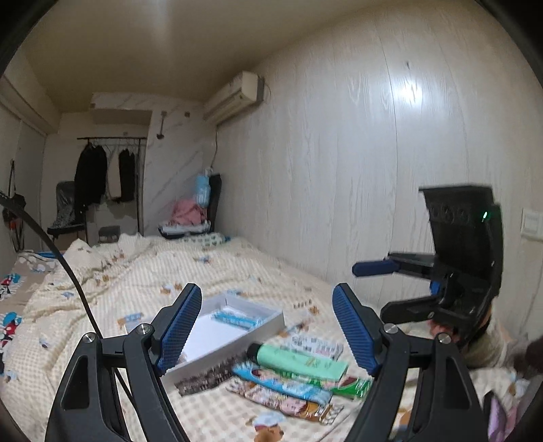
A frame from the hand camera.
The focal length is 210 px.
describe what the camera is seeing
A gripper is over a patterned bedspread with a white box and several tubes and packets on it, while another black gripper device reaches in from the right in a pale-walled room.
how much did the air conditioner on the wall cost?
Can't tell from a photo.
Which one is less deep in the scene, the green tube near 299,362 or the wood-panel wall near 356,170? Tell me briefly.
I'd say the green tube.
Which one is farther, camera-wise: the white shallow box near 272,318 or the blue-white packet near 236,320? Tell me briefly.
I'd go with the blue-white packet.
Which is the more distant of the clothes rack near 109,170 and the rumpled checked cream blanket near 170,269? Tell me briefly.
The clothes rack, by depth.
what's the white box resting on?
It's on the cream patterned bedspread.
